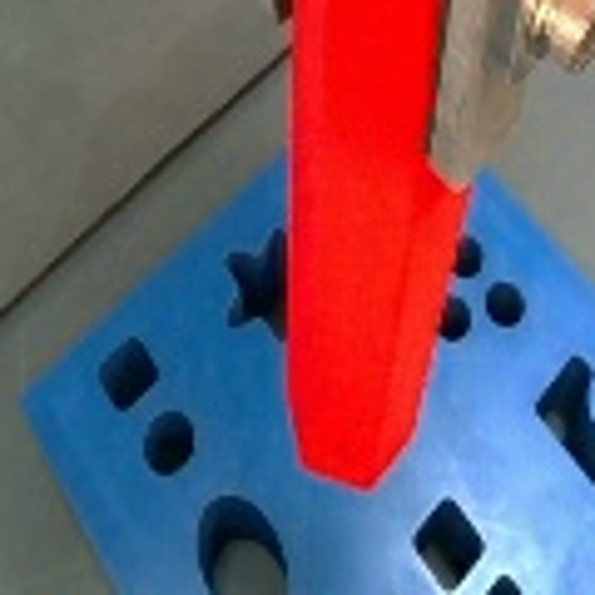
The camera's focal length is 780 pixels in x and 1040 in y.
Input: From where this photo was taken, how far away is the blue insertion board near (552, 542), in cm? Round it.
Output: about 32 centimeters
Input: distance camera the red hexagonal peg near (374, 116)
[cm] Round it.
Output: about 14 centimeters
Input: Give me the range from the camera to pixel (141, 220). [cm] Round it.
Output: about 45 centimeters
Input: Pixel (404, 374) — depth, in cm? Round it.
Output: about 20 centimeters
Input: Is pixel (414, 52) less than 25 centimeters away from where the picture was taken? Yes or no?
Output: yes
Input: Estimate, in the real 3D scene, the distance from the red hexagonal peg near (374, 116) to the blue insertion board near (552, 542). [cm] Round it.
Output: about 23 centimeters
